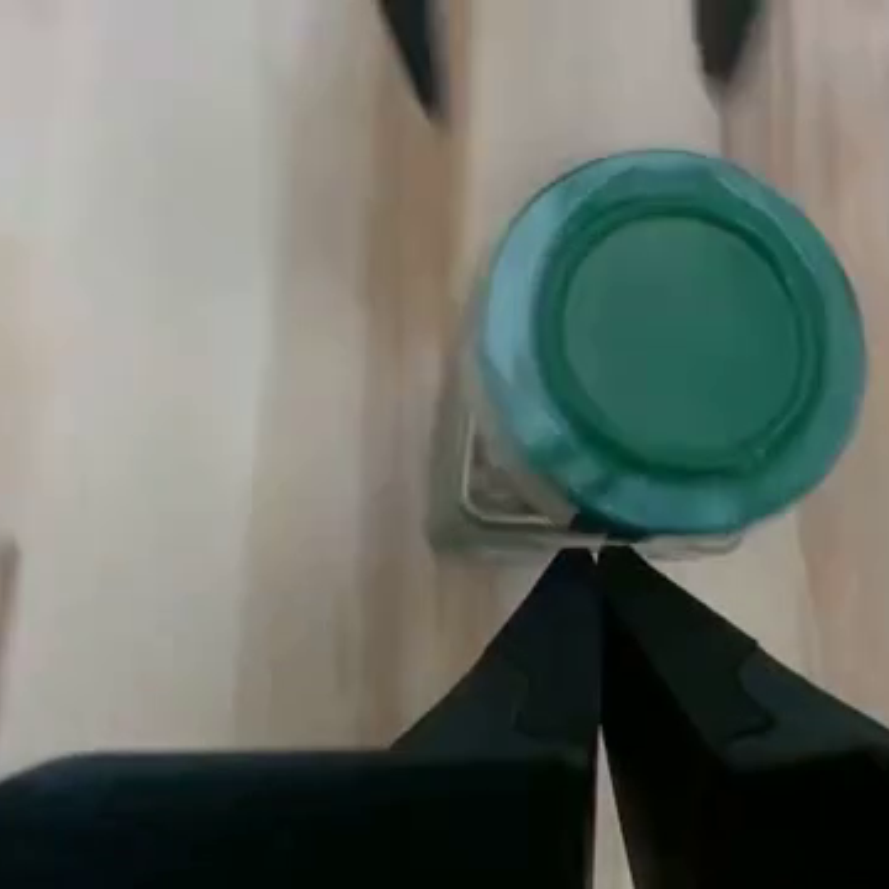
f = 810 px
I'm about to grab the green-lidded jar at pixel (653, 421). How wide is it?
4 cm
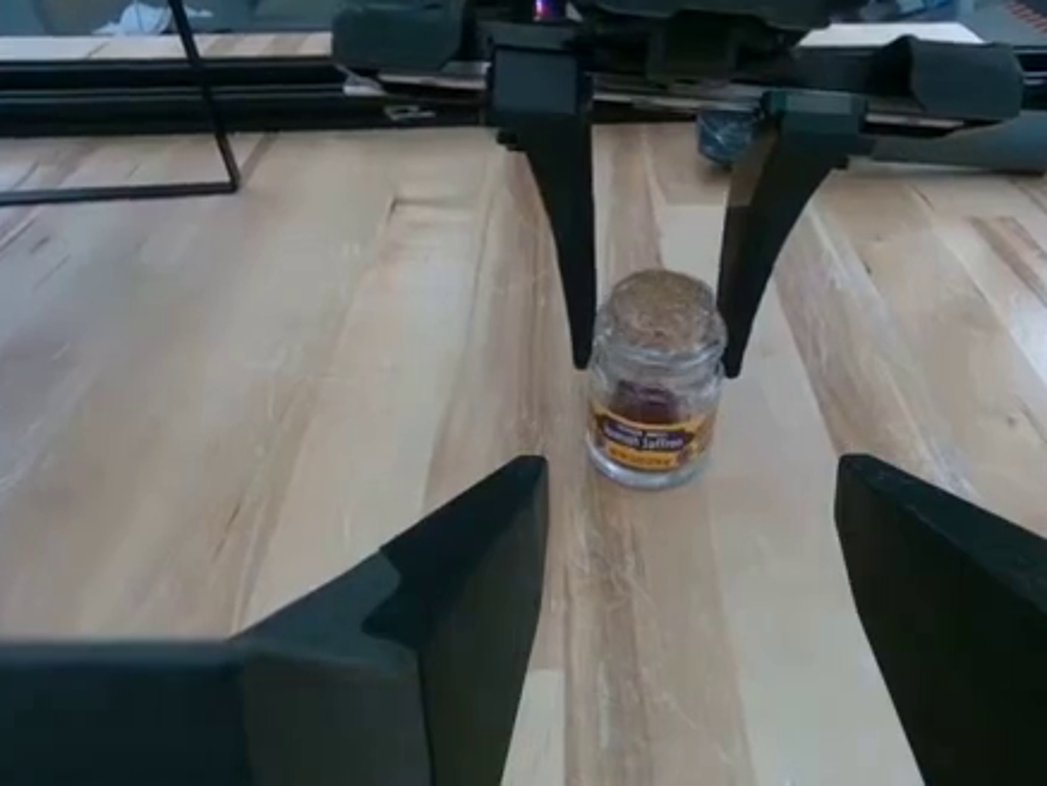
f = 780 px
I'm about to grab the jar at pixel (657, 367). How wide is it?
4 cm
